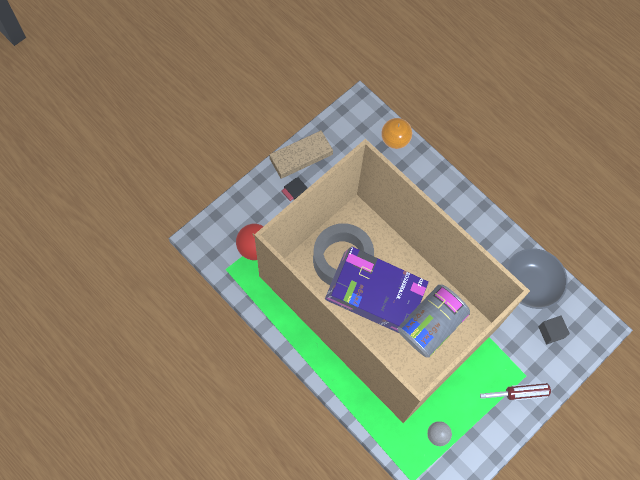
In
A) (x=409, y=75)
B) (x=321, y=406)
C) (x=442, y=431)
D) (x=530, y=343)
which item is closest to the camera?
(x=442, y=431)

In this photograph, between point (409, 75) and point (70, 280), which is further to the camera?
point (409, 75)

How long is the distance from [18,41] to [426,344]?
171.5 centimetres

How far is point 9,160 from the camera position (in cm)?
242.1

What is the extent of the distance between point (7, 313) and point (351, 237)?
3.631 ft

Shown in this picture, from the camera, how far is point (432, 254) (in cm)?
160.0

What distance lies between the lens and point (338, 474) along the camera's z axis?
2143mm

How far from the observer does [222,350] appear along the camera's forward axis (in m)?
2.246

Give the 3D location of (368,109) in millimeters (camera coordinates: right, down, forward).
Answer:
(99, -268, 1766)

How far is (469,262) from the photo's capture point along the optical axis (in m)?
1.493

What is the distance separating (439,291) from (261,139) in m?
1.131

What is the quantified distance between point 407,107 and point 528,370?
113.4 centimetres

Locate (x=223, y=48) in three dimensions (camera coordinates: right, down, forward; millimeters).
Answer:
(-288, -572, 2571)

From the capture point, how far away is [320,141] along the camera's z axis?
5.615ft

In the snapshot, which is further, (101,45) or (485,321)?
(101,45)

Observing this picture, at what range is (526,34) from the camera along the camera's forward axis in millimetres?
2620

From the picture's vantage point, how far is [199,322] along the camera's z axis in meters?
2.271
